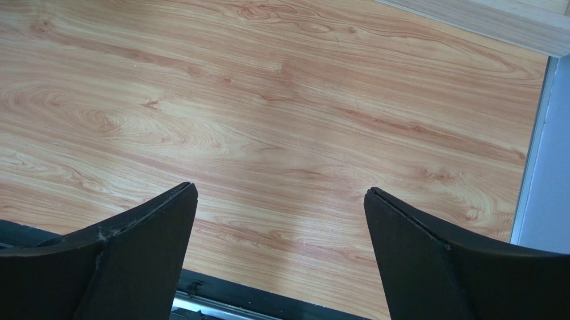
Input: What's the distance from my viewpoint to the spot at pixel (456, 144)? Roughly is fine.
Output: 38cm
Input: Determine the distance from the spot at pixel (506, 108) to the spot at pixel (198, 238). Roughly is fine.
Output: 45cm
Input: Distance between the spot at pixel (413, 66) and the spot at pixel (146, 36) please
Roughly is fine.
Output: 37cm
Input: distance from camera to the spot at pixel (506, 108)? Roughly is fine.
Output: 38cm
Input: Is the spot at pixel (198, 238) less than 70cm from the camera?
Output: Yes
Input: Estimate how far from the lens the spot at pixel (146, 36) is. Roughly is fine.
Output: 40cm
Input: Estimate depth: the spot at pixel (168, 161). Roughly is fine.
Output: 39cm
